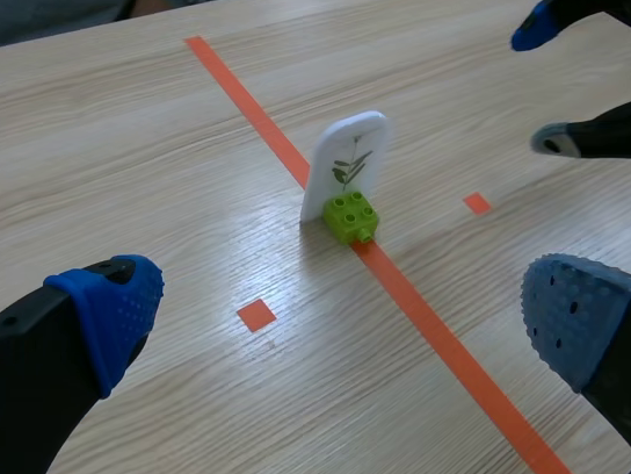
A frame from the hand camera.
How wide is the green brick at [350, 217] from the gripper's point of view? No need to be exact. Say it as you would aloud.
Answer:
Three centimetres
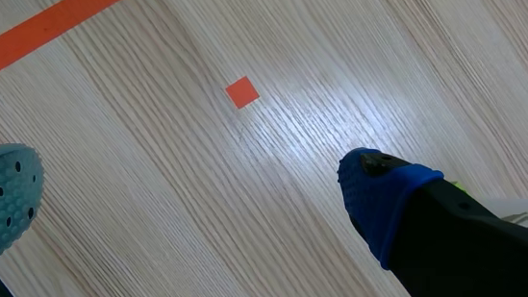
How wide is the small orange square at [242, 92] from the gripper's point of view? No need to be exact. Say it as you would aloud.
Answer:
Two centimetres
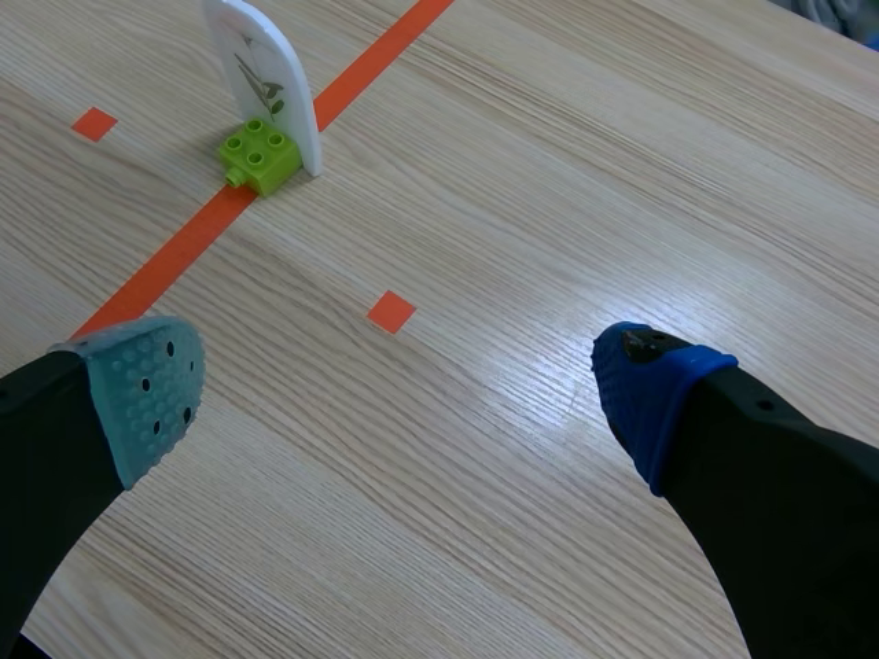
How wide is the small lime-green brick at [261, 157] from the gripper's point of view? No need to be exact. Say it as you would aloud.
Answer:
Four centimetres
